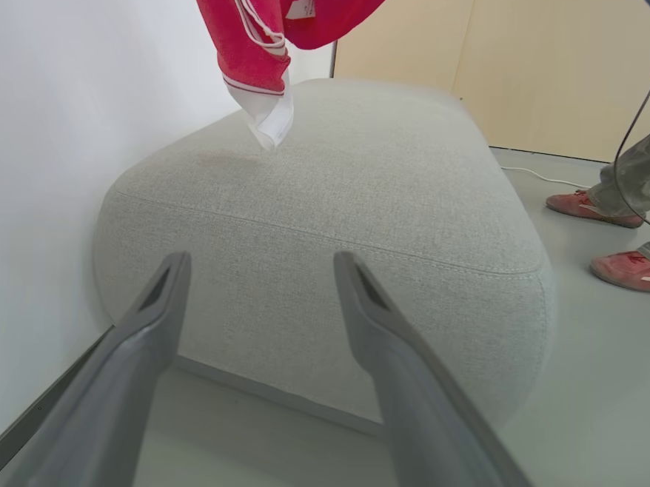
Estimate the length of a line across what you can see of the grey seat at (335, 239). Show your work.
Physical span ≈ 51.7 cm
Edge pixels: (127, 170), (556, 313)
Apparent span = √((556 - 127)² + (313 - 170)²) = 452 px
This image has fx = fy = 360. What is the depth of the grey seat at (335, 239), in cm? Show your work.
Depth = focal length · physical span / apparent span = 360 · 51.7 / 452 = 41.2 cm
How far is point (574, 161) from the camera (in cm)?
157.6
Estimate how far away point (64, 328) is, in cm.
53.4
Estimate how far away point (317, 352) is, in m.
0.401
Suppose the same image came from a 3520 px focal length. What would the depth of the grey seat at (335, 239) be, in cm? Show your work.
Depth = focal length · physical span / apparent span = 3520 · 51.7 / 452 = 402.6 cm
